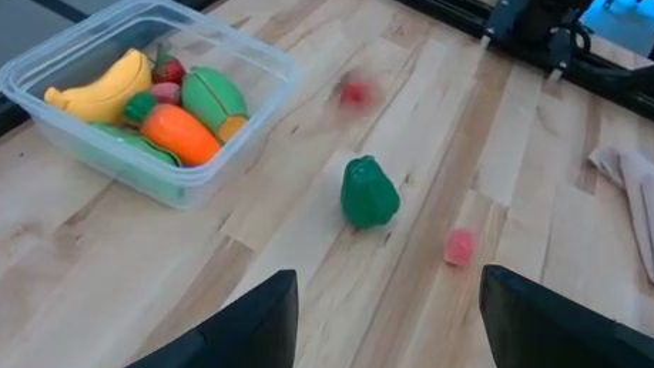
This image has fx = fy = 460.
- range to pixel (522, 347) (centimeters): 8.2
- further back: pixel (197, 348) or pixel (321, 258): pixel (321, 258)
- lens-to-pixel (519, 173) distance (centimeters): 48.9
- point-to-point distance pixel (109, 343)–pixel (519, 173) (centimeters): 41.3
- pixel (547, 90) depth value (centimeters): 61.5
- Distance (pixel (593, 161), pixel (547, 90)) (centimeters): 13.5
- pixel (593, 161) distance to camera (centimeters): 52.5
- pixel (321, 258) distance from pixel (197, 348) (centimeters): 30.3
